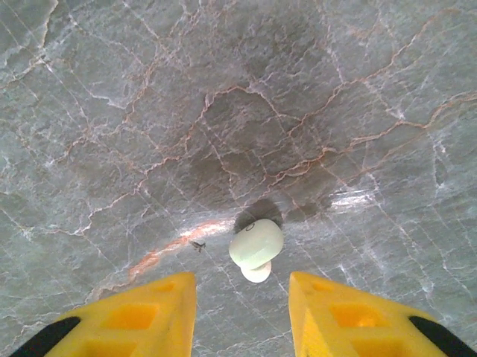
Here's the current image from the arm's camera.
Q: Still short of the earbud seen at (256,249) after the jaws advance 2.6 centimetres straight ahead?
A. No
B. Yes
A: A
